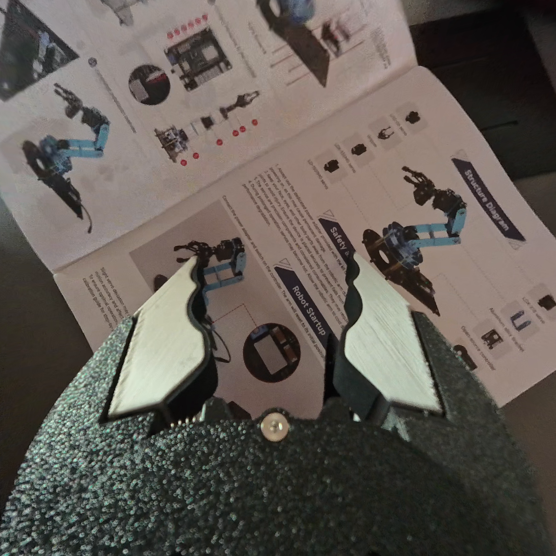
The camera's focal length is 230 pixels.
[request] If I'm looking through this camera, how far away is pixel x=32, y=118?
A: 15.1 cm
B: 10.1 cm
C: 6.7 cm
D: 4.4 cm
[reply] A: 15.1 cm
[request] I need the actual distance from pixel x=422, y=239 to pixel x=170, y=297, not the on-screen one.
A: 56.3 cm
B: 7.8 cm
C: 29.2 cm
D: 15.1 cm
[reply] D: 15.1 cm
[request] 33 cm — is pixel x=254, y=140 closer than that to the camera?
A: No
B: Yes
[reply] B: Yes
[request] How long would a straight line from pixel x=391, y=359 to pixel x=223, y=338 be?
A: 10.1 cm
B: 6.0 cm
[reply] A: 10.1 cm
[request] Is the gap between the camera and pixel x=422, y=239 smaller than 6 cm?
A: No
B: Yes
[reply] A: No
